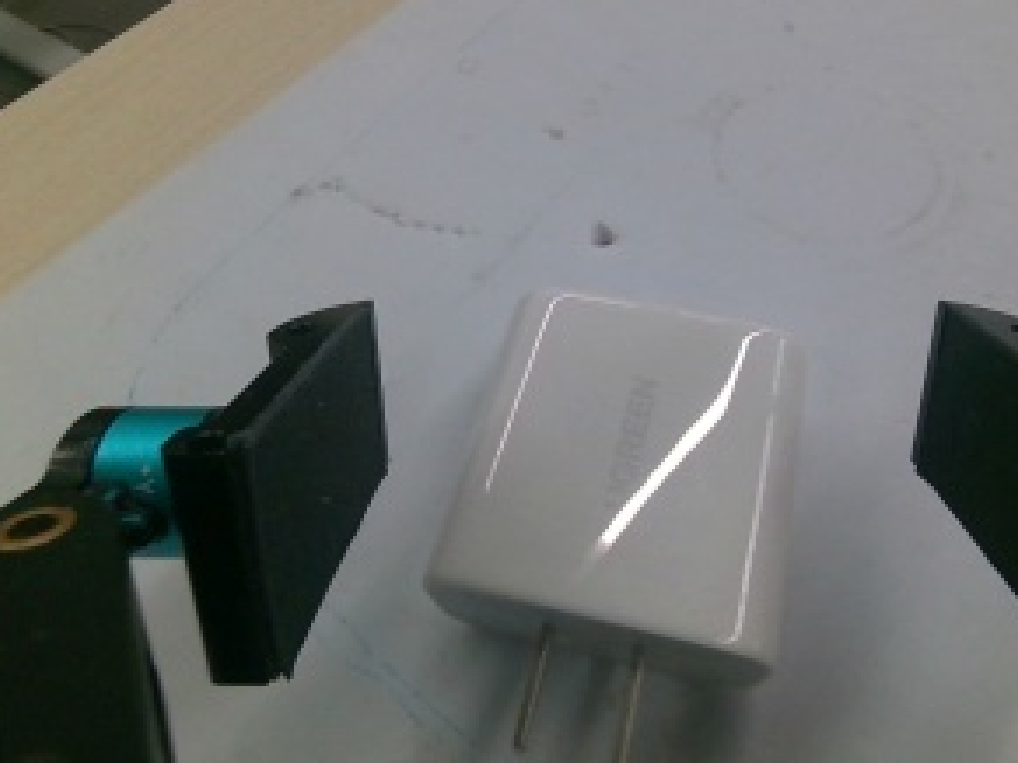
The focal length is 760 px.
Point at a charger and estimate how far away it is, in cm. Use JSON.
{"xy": [613, 540], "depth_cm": 9.8}
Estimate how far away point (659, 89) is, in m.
0.185
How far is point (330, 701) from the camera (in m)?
0.115
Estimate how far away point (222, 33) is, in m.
0.223
